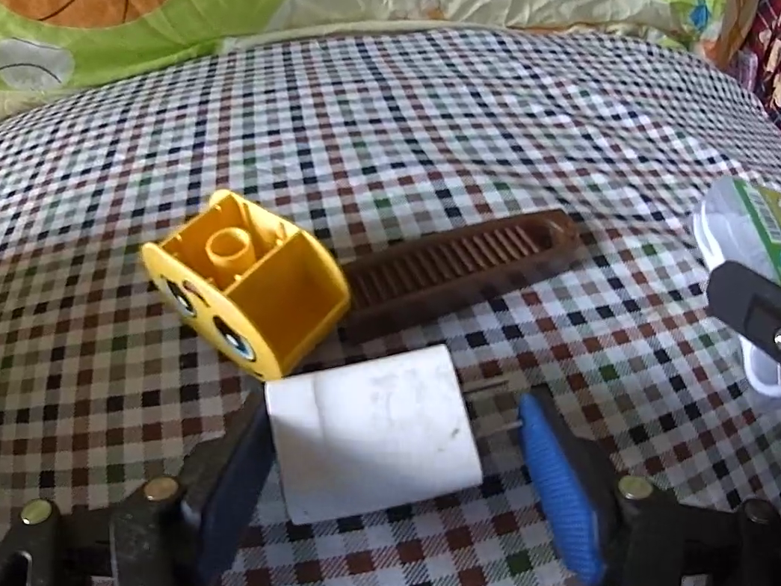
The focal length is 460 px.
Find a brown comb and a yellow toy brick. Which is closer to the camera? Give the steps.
Brown comb: at (456, 279), depth ≈ 15.3 cm
Yellow toy brick: at (249, 282), depth ≈ 11.2 cm
Depths: 11.2 < 15.3
Answer: yellow toy brick
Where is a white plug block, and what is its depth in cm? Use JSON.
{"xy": [373, 443], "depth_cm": 10.0}
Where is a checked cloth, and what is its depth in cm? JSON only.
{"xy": [411, 129], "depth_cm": 24.1}
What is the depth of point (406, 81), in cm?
27.4
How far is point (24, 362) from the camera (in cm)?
13.2
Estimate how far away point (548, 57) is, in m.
0.323
